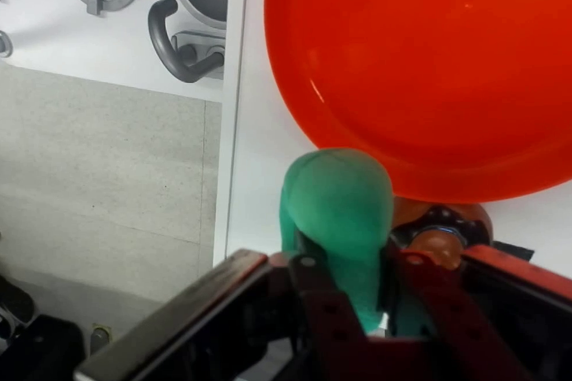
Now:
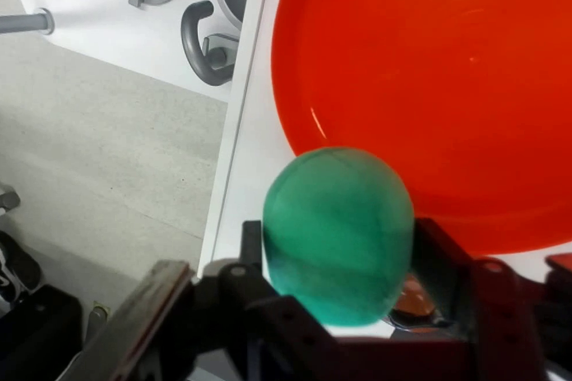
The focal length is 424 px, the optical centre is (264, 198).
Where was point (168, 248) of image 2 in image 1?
[160, 257]
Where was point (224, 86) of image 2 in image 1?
[200, 82]
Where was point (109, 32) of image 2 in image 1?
[71, 45]
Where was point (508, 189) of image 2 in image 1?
[518, 132]
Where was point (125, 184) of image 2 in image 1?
[107, 200]
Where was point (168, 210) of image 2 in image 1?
[155, 219]
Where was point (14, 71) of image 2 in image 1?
out of view
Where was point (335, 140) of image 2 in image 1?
[338, 110]
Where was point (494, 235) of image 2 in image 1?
[511, 179]
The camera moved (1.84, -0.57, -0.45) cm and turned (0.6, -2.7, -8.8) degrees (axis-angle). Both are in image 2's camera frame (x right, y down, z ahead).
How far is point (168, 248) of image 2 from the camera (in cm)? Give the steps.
Same point in image 1: (160, 257)
Lens distortion: small
Without the rotation = (160, 257) rotated by (-0.6, 2.7, 8.8) degrees = (173, 246)
Shift in x = 173 - 168 = 5 px, too small to triangulate
Depth by eye ~ 144.5 cm
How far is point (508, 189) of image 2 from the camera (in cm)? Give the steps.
Same point in image 1: (518, 132)
Lens distortion: small
Without the rotation = (518, 132) rotated by (-0.6, 2.7, 8.8) degrees = (553, 177)
Shift in x = 553 - 508 = 45 px
Pixels from centre = 553 - 264 = 289 px
Depth = (focal length * move right - pixels from centre * move ahead) / shift = (424 * 1.84 - 289 * (-0.45)) / 45 = (780.16 - (-130.05)) / 45 = 910.21 / 45 = 20.2 cm
